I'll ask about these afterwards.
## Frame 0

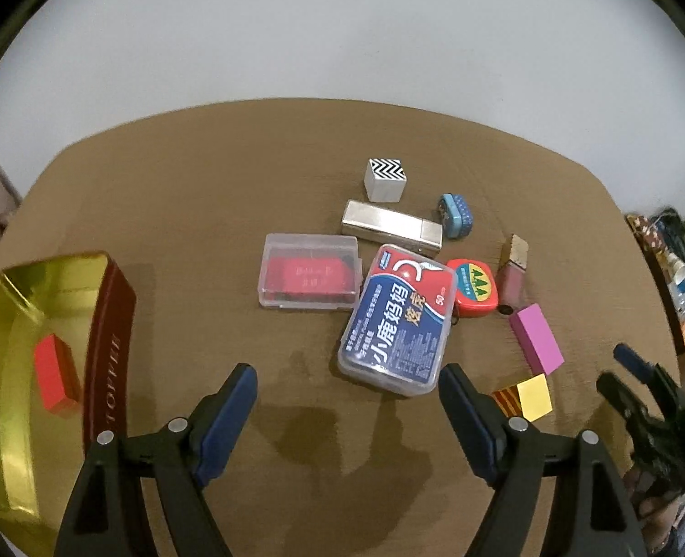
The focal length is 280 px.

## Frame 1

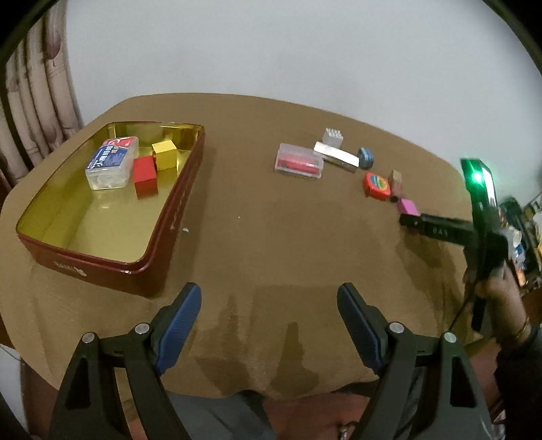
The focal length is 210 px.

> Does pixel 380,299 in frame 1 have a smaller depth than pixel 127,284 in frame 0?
No
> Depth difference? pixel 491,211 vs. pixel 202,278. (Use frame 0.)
Approx. 7.2 cm
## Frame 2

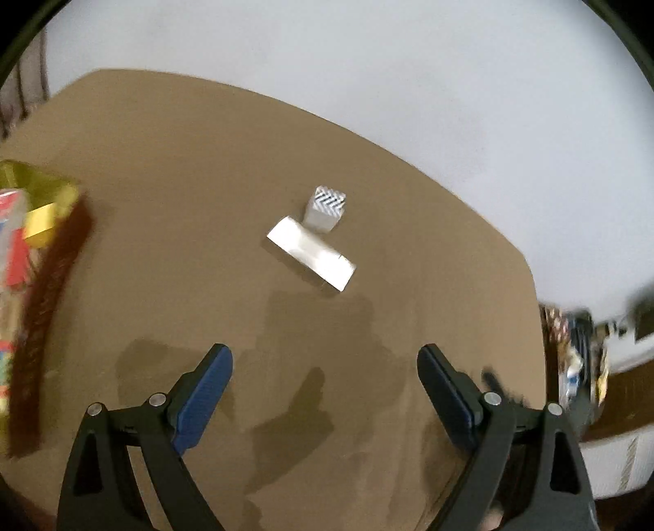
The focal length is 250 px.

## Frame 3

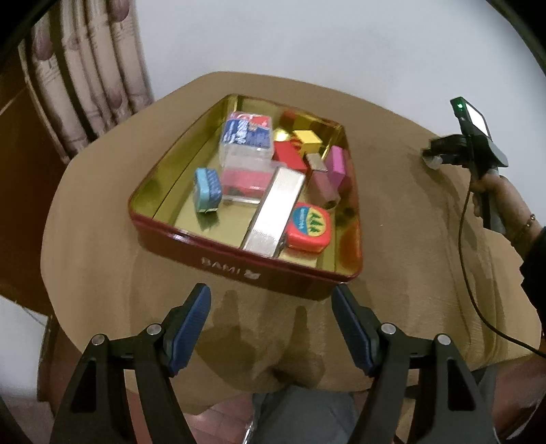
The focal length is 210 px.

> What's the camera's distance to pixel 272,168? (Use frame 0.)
Approx. 26.4 cm
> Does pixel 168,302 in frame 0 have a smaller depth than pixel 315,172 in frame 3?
Yes
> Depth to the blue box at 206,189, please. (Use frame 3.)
Approx. 17.1 cm
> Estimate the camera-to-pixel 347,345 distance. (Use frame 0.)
Approx. 15.0 cm
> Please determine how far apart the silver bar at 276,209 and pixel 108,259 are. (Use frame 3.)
Approx. 17.5 cm
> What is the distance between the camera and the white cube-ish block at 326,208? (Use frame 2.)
Approx. 24.4 cm
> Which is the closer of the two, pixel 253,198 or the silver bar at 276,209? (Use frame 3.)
The silver bar at 276,209
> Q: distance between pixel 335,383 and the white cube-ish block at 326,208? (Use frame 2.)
Approx. 16.5 cm
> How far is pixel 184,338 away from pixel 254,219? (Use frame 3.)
Approx. 11.5 cm
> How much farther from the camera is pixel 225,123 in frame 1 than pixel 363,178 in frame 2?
5.1 cm
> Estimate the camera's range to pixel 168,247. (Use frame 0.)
Approx. 20.7 cm
